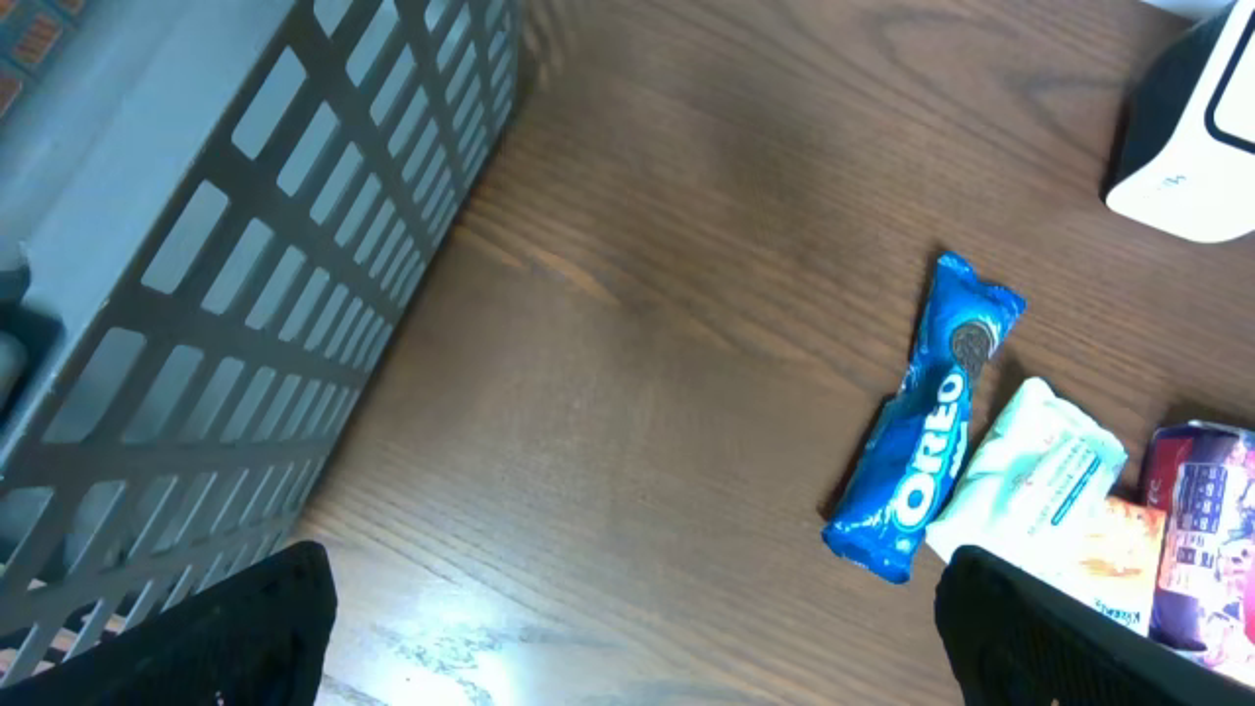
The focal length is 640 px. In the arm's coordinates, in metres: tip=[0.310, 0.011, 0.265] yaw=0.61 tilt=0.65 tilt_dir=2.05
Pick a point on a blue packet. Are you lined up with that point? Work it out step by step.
Blue packet: pixel (916, 444)
Spot straight below the gripper: (579, 503)
Error right in the picture ~ 0.181 m
Error up in the picture ~ 0.033 m
Picture right, in the arm's axes = (cos(yaw), sin(yaw)) = (cos(0.61), sin(0.61)) = (0.820, 0.573)
Picture up, in the arm's axes = (-sin(yaw), cos(yaw)) = (-0.573, 0.820)
Move = error right * picture right + error up * picture up = 0.181 * (0.820, 0.573) + 0.033 * (-0.573, 0.820) = (0.130, 0.131) m
New position = tip + move = (0.310, 0.011) + (0.130, 0.131) = (0.440, 0.142) m
Length of the move = sqrt(0.130**2 + 0.131**2) = 0.185 m
Lined up (within 0.02 m)? 0.185 >= 0.02, so no
